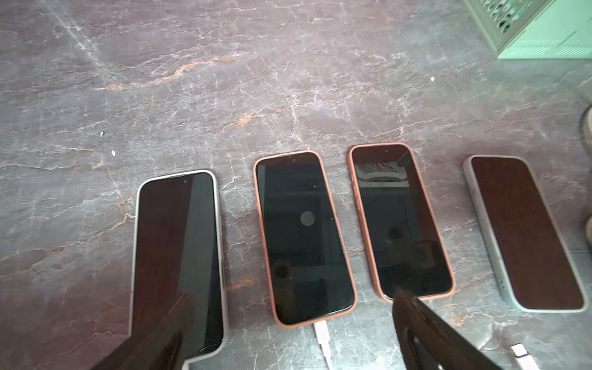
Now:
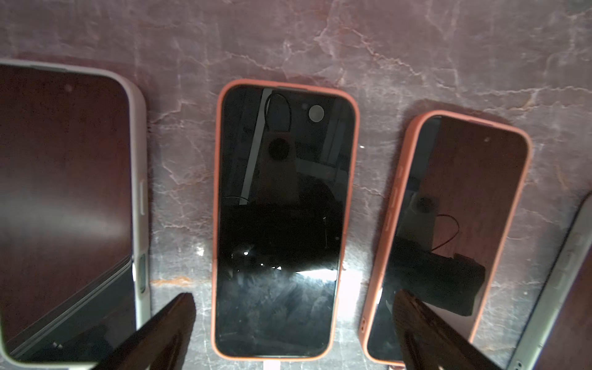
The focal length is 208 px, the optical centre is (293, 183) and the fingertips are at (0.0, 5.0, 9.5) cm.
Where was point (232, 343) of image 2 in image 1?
[289, 315]
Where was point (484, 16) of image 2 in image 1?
[361, 109]
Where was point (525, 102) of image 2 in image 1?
[399, 133]
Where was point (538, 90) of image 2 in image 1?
[402, 127]
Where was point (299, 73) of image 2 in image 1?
[287, 151]
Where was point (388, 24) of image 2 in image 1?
[320, 123]
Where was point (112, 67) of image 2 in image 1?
[200, 171]
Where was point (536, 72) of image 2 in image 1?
[396, 121]
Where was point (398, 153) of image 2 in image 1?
[348, 171]
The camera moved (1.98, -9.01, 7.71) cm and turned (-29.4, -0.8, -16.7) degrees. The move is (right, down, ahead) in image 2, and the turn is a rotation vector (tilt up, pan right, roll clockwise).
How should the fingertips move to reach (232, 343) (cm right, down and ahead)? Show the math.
Match in image 1: (289, 315)
Lens distortion: small
Corrected for the turn = (289, 315) rotated by (29.4, 0.8, 16.7) degrees = (275, 190)
Shift in y = 190 - 343 = -153 px
Pixels from centre = 190 - 183 = 7 px
Depth = (focal length · move down - pixels from centre · move ahead) / shift = (208 · (-9.01) - 7 · 7.71) / (-153) = (-1874.08 - 53.97) / (-153) = -1928.05 / (-153) = 12.6 cm
Right of the camera ≈ -3.7 cm
Down from the camera ≈ 9.1 cm
Offset = (right, down, depth) - fingertips = (-3.7, 9.1, 12.6) - (0.0, 5.0, 9.5) = (-3.7, 4.1, 3.1) cm
Between the fingers? no
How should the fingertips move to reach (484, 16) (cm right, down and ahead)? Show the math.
Match in image 1: (361, 109)
Lens distortion: small, but non-square pixels can throw off triangulation
Estimated depth ≈ 12.1 cm
Right of the camera ≈ 11.2 cm
Down from the camera ≈ -9.1 cm
Offset = (right, down, depth) - fingertips = (11.2, -9.1, 12.1) - (0.0, 5.0, 9.5) = (11.2, -14.1, 2.6) cm
Between the fingers? no
